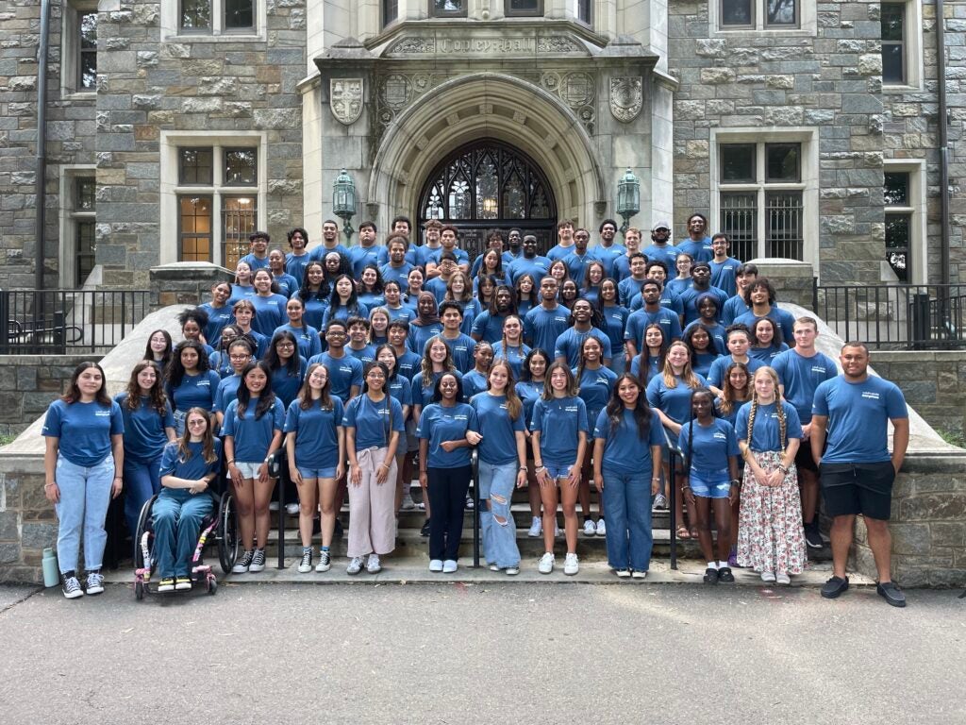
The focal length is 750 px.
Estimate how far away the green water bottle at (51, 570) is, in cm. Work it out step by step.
Edges: (47, 547), (52, 587)
Real span ~ 28.7 cm
Span in the image = sqrt((52 - 47)**2 + (587 - 547)**2) = 40 px
Depth = focal length * real span / span in the image = 750 * 28.7 / 40 = 538.1 cm
